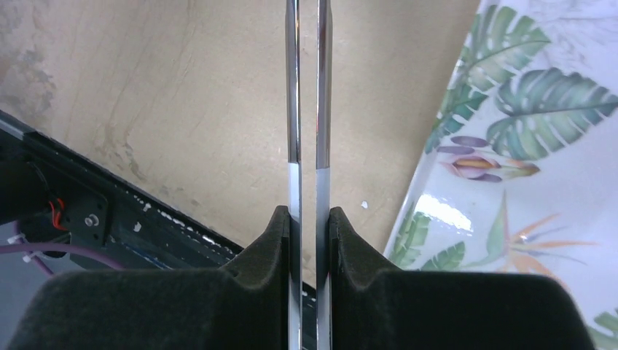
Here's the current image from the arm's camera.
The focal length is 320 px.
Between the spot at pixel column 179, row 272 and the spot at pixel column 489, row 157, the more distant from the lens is the spot at pixel column 489, row 157.
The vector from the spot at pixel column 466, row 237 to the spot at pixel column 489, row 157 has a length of 6.1 centimetres.
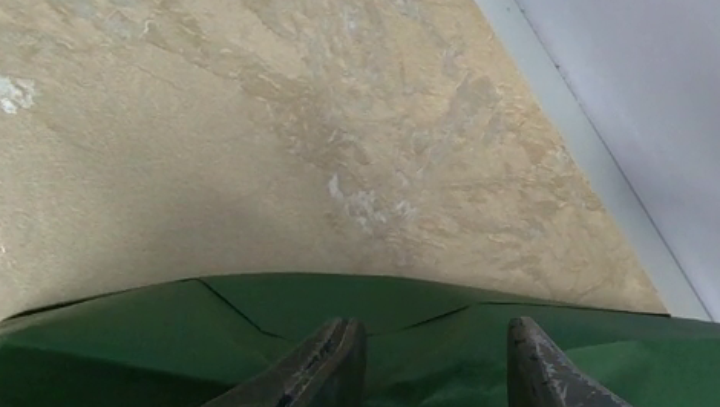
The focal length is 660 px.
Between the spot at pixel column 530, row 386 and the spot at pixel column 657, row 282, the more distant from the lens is the spot at pixel column 657, row 282.
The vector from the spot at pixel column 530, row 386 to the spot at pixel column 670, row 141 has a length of 17.7 centimetres.
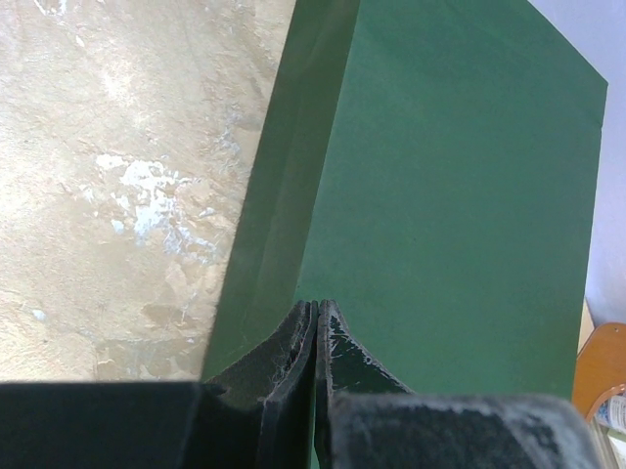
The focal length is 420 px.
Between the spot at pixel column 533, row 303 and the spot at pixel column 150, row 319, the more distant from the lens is the spot at pixel column 533, row 303.
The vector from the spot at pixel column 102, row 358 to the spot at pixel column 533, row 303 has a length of 25.2 centimetres.
